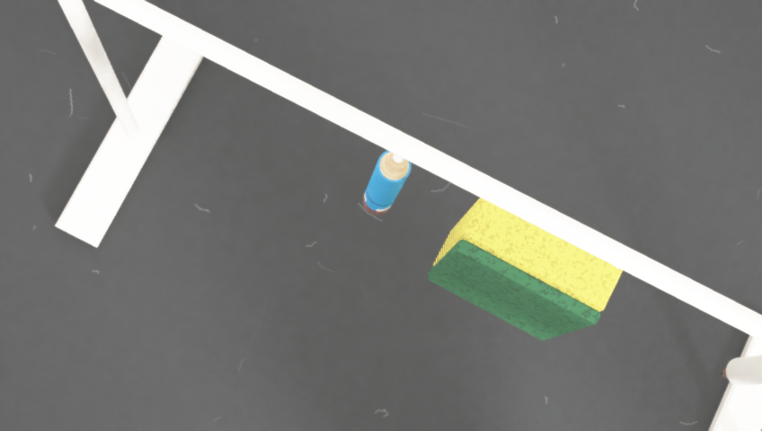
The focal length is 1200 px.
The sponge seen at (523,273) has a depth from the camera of 530 mm.
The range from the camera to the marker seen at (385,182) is 563 mm.
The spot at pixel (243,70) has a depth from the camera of 515 mm.
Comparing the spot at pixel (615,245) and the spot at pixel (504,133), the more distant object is the spot at pixel (504,133).
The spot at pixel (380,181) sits 569 mm from the camera.
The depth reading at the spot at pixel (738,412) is 818 mm.
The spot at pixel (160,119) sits 816 mm from the camera.
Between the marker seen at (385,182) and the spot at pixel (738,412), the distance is 382 mm.
